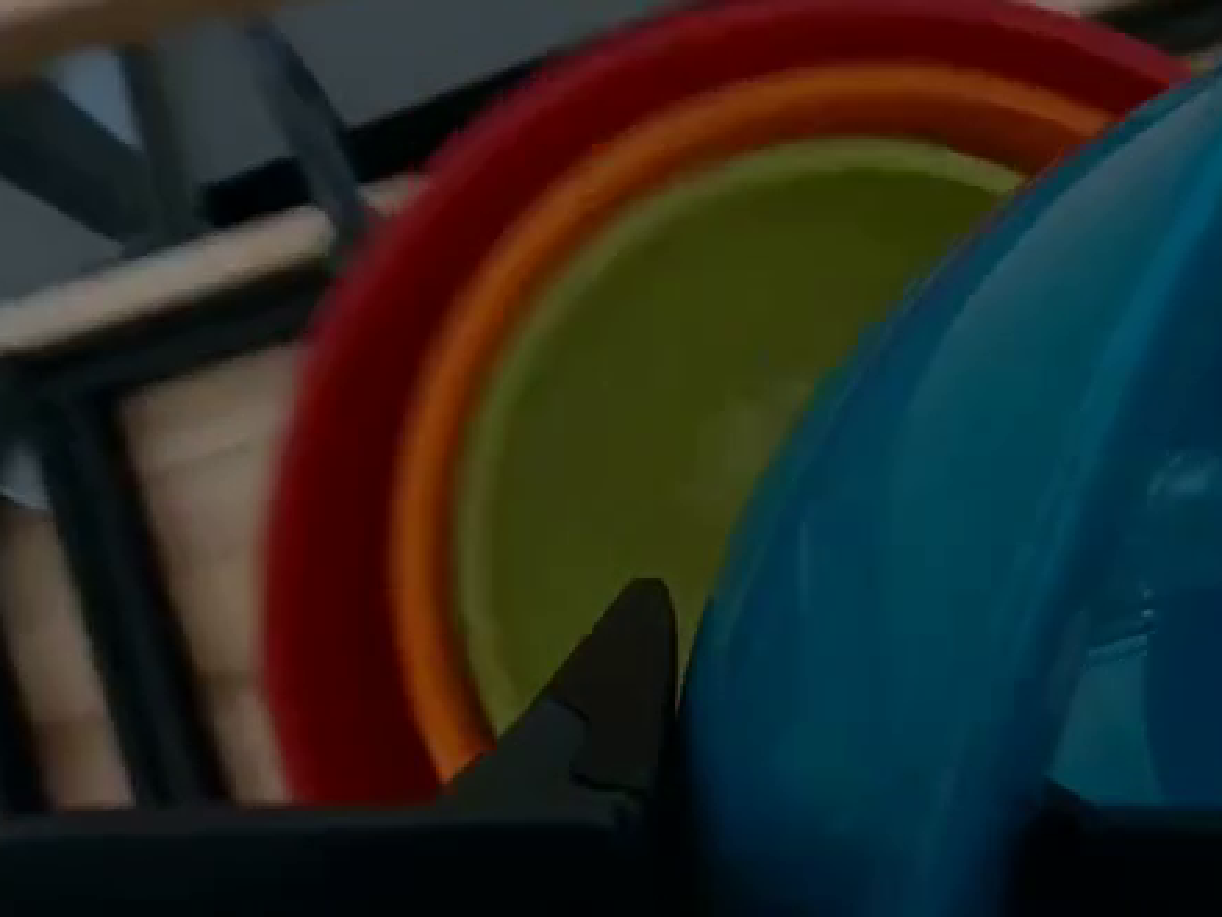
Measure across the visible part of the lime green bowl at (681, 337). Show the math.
Real span ≈ 15.2 cm
Opposite edges: (470, 661), (850, 140)
Apparent span = sqrt((850 - 470)^2 + (661 - 140)^2) = 645 px
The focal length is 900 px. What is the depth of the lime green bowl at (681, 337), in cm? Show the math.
Depth = focal length * real span / apparent span = 900 * 15.2 / 645 = 21.2 cm
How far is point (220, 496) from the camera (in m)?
0.290
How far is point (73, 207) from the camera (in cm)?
99.0
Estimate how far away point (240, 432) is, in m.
0.291
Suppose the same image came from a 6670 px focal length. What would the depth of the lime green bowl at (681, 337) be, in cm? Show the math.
Depth = focal length * real span / apparent span = 6670 * 15.2 / 645 = 157.2 cm
